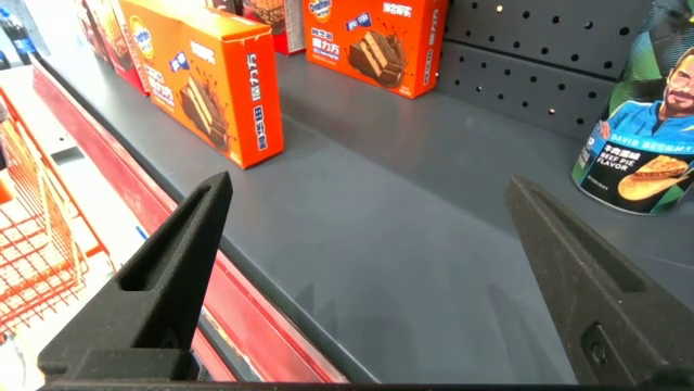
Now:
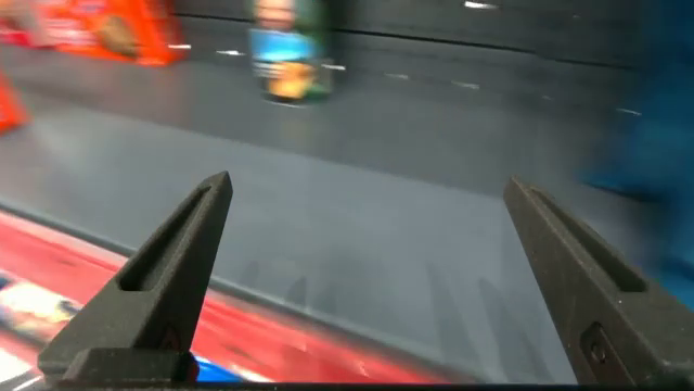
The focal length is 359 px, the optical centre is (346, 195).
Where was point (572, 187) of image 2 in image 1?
out of view
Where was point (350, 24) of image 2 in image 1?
out of view
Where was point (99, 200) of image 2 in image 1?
[394, 321]
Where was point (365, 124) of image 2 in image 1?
out of view
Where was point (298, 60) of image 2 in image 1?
[687, 156]
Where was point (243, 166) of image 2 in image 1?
hidden
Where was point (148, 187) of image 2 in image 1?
[458, 318]
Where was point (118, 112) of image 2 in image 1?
[382, 162]
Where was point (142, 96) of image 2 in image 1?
[404, 141]
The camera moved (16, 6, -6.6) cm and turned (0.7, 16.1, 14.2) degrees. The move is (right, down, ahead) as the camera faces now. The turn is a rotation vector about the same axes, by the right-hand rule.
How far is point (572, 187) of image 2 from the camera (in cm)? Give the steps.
In image 1: out of view, so can't triangulate
Depth by eye ≈ 25.4 cm
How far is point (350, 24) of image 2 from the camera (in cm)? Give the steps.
In image 1: out of view, so can't triangulate
Depth by eye ≈ 36.0 cm
